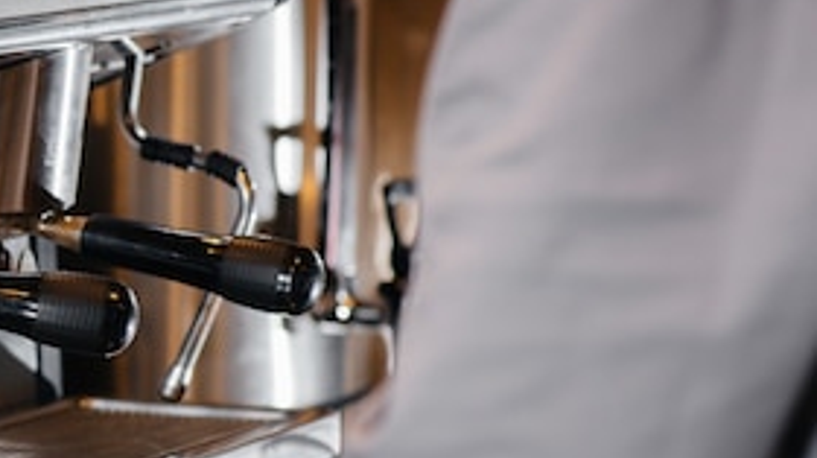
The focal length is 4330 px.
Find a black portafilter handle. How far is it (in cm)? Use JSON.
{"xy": [202, 261], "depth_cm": 198.2}
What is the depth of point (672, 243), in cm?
127.7
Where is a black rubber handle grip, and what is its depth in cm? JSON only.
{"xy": [16, 301], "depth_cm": 187.8}
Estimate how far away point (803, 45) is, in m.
1.279
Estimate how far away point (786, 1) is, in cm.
127.9
